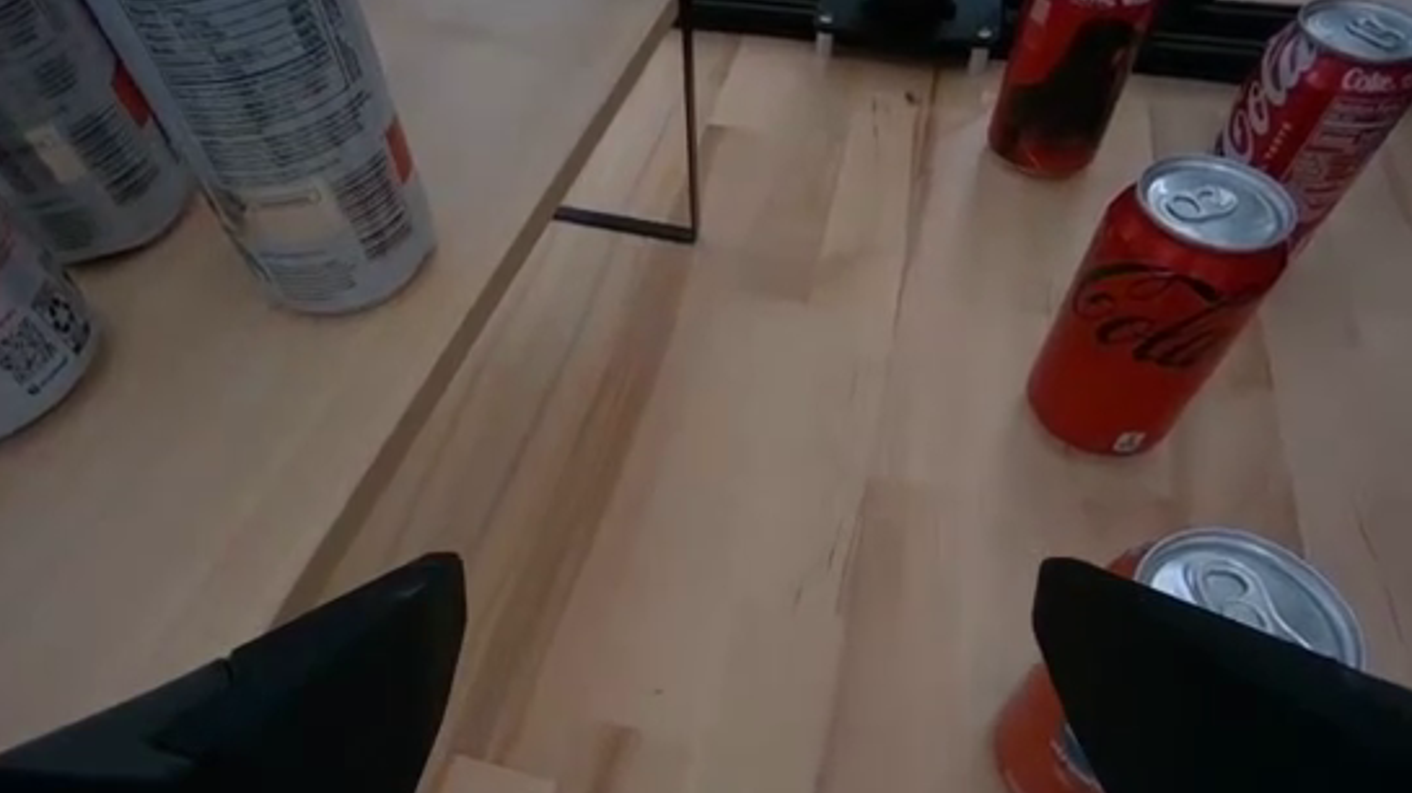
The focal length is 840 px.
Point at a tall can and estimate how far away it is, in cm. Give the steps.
Pixel: (1086, 16)
Edges: (1014, 44), (1123, 87)
Span in the image = sqrt((1123 - 1014)^2 + (87 - 44)^2) = 117 px
Actual span ≈ 6.4 cm
Depth = focal length * actual span / span in the image = 840 * 6.4 / 117 = 45.9 cm
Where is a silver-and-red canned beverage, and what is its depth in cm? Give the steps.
Pixel: (1325, 99)
Edges: (1262, 57), (1379, 147)
Span in the image = sqrt((1379 - 1262)^2 + (147 - 57)^2) = 148 px
Actual span ≈ 6.7 cm
Depth = focal length * actual span / span in the image = 840 * 6.7 / 148 = 38.0 cm
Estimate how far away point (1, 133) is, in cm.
22.5
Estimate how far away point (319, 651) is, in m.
0.075
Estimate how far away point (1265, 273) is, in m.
0.297
